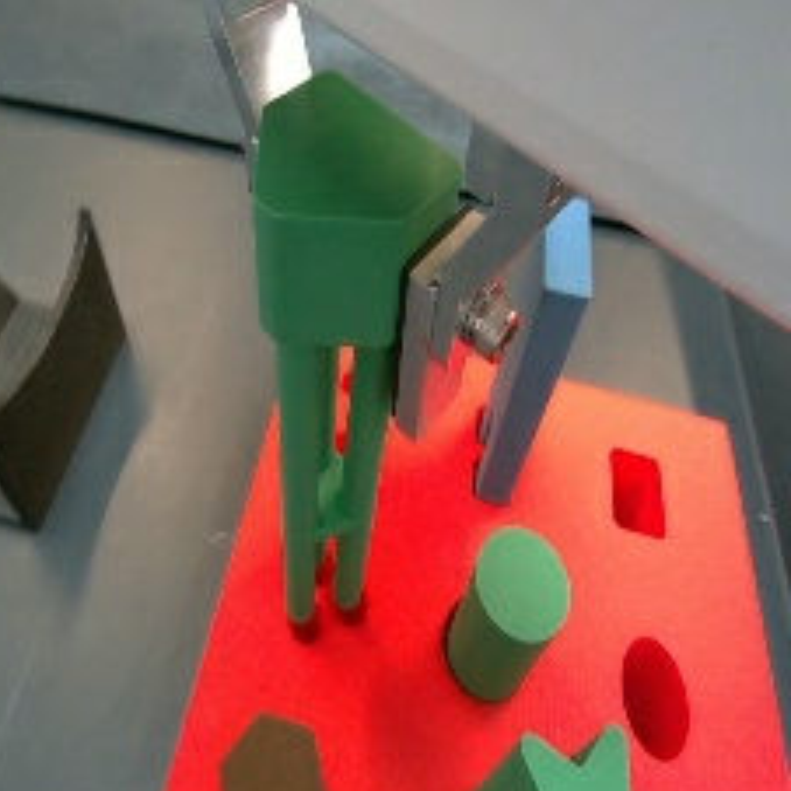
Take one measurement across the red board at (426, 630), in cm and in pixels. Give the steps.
True size: about 23.9 cm
Edge pixels: (207, 651), (758, 600)
Size in the image = sqrt((758 - 207)^2 + (651 - 600)^2) = 553 px
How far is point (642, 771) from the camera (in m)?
0.21
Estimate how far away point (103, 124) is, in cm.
47.8
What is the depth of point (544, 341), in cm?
19.0
